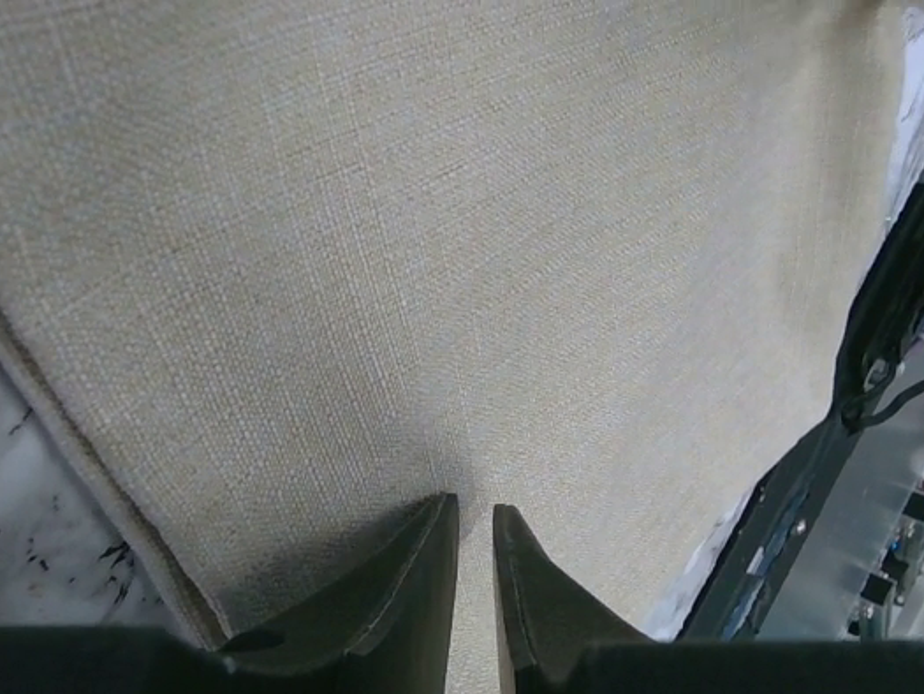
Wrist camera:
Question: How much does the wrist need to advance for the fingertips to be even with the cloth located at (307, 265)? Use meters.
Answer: 0.007 m

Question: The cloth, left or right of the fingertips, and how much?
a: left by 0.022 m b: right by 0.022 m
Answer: a

